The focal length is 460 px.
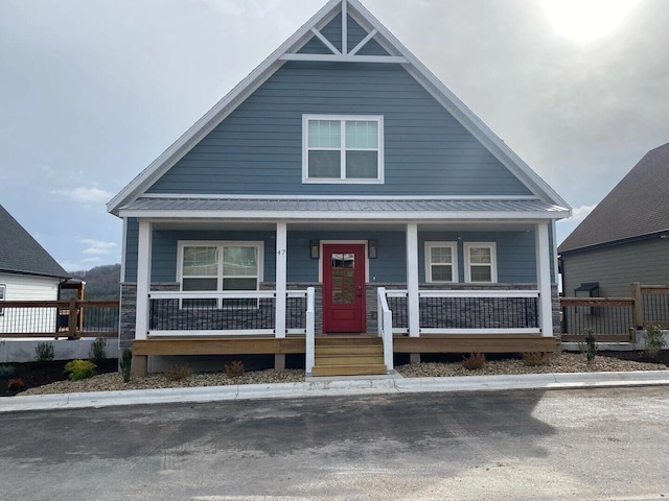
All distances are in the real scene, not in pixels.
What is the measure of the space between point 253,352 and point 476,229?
19.6 feet

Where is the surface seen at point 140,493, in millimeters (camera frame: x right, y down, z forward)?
(-1767, 2215, 4195)

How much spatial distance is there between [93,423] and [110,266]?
28310 millimetres

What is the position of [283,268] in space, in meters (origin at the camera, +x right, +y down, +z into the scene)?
(-1.03, 0.37, 9.37)

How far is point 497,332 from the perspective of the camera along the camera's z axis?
967 cm

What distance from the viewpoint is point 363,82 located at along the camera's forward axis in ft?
37.3

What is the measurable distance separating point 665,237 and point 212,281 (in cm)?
1313

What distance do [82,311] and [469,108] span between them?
11.1m

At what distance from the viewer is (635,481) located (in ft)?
13.8

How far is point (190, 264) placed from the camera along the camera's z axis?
11.0m

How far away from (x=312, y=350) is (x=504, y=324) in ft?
15.4

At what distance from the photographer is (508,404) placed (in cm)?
699

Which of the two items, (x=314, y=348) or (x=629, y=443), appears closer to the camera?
(x=629, y=443)

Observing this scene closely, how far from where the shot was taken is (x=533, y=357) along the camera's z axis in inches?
359

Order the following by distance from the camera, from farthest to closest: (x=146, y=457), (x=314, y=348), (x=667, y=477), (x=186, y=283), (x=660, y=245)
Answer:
1. (x=660, y=245)
2. (x=186, y=283)
3. (x=314, y=348)
4. (x=146, y=457)
5. (x=667, y=477)

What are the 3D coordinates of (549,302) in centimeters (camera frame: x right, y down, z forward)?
(450, 108, 965)

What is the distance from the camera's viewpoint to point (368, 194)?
1105 centimetres

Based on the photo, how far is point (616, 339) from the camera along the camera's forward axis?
1090cm

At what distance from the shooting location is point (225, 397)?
25.7 ft

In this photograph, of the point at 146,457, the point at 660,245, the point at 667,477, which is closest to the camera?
the point at 667,477

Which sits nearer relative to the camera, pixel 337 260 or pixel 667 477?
pixel 667 477

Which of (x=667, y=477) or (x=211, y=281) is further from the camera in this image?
(x=211, y=281)

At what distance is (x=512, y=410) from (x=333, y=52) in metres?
8.90
